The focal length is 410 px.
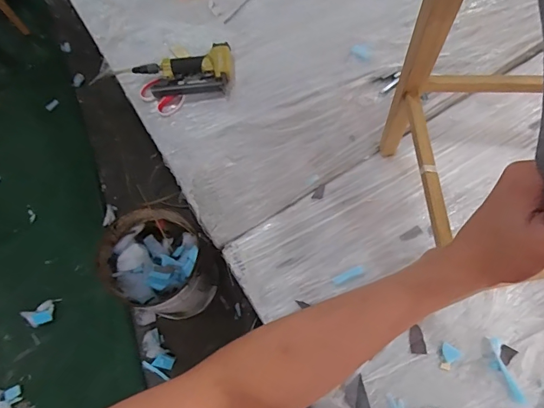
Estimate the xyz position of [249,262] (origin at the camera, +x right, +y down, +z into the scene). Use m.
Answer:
(-0.046, 0.122, 0.860)

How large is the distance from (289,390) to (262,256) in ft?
1.713

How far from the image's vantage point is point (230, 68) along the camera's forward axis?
103.8cm

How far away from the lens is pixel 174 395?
0.311 metres

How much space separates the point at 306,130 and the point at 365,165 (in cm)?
16.2

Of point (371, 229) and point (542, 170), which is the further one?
point (371, 229)

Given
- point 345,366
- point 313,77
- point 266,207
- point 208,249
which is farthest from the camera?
point 208,249

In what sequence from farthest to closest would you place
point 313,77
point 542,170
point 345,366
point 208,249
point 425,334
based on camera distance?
point 208,249
point 313,77
point 425,334
point 345,366
point 542,170

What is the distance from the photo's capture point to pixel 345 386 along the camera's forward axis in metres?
0.751

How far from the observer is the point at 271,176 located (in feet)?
3.062

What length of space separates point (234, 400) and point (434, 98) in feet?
2.786

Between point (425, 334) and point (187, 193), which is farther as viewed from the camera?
point (187, 193)

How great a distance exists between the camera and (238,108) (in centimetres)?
101.3

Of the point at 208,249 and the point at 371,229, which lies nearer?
the point at 371,229

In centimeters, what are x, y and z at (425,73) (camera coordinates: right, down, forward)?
(24.9, -21.1, 65.0)

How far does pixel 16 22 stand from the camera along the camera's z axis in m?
2.030

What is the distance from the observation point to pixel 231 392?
33.3 centimetres

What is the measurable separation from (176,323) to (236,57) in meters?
0.906

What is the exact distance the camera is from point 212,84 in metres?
1.039

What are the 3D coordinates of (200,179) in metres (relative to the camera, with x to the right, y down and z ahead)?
(-0.160, -0.055, 0.940)

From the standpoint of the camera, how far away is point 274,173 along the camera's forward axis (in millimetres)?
934

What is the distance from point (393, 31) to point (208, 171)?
1.914ft

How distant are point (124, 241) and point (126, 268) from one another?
8.4 centimetres
